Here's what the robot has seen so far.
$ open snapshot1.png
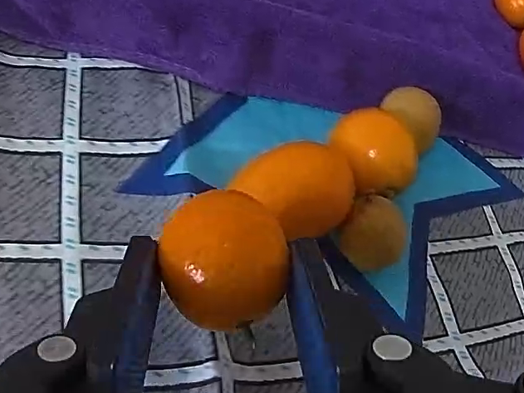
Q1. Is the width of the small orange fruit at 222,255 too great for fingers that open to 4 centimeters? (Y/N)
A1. N

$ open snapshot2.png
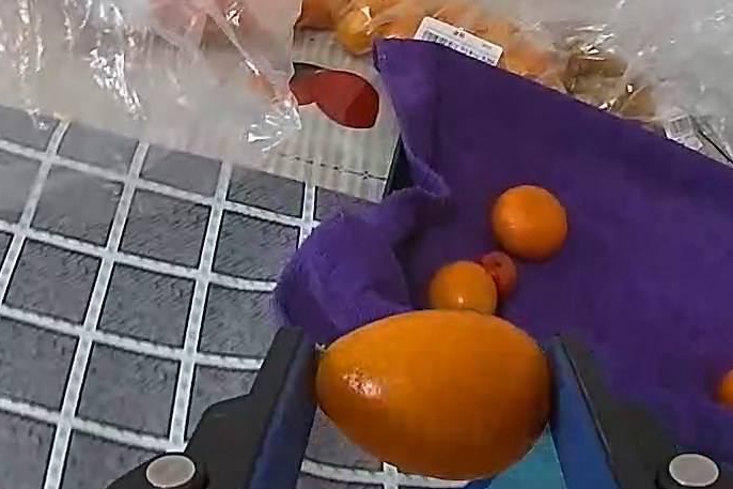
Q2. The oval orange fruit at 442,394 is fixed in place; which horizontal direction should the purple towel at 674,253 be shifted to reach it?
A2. left

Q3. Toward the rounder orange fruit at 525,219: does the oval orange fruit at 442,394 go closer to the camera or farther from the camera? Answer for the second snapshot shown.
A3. farther

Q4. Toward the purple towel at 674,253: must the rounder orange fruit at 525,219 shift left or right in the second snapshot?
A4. right

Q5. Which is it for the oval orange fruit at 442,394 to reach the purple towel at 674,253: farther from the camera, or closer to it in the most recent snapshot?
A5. farther

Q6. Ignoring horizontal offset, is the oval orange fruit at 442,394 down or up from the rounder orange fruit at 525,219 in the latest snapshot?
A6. down

